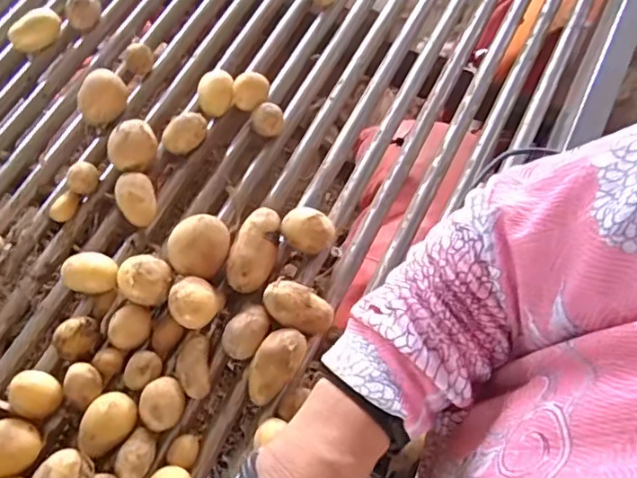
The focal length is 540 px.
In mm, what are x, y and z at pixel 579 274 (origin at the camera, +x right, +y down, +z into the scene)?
(111, 15, 248)

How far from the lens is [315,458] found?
0.927ft

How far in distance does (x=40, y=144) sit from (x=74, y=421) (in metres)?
0.28

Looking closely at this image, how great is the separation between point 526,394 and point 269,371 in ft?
0.67

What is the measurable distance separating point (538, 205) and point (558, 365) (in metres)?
0.08

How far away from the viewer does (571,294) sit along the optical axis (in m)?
0.25

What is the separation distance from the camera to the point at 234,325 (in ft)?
1.44

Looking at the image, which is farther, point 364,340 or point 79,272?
point 79,272

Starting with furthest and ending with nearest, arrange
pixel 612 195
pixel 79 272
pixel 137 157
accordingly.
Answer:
pixel 137 157 → pixel 79 272 → pixel 612 195

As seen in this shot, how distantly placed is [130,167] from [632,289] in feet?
1.36

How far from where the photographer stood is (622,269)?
230 mm

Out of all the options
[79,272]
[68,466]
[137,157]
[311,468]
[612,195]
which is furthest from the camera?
[137,157]

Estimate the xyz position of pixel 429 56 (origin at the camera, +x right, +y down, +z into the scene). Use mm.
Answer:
(113, -192, 595)

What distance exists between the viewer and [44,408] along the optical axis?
40.4cm

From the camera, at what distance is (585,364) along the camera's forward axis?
0.818ft

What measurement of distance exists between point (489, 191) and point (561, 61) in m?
0.39

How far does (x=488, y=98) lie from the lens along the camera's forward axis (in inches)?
25.28

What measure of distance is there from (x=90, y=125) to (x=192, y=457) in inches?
13.36

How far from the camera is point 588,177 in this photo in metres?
0.26

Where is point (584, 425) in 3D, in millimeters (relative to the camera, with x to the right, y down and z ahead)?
(104, 74, 229)

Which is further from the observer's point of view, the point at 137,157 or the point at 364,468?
the point at 137,157

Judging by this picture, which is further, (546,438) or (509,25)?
(509,25)

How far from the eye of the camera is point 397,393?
0.957 ft
